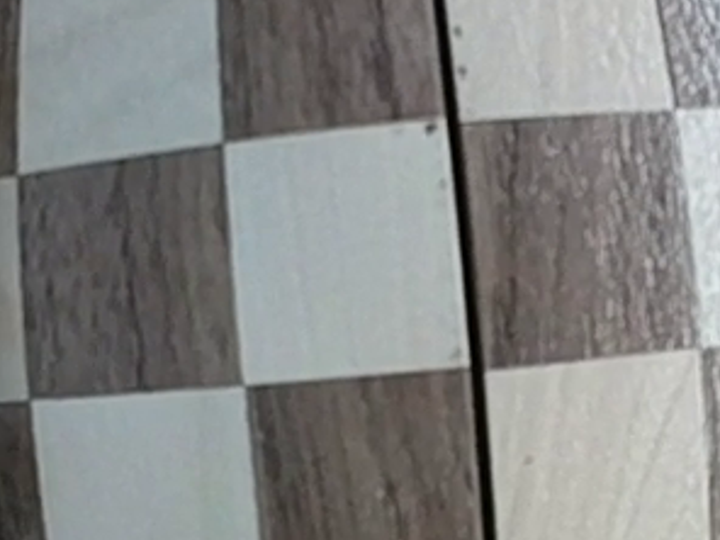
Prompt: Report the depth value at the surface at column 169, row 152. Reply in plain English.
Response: The surface at column 169, row 152 sits about 0.103 metres away.

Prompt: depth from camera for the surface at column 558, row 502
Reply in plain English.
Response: About 0.095 metres.

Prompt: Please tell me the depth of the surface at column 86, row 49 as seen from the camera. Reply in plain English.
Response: Roughly 0.106 metres.

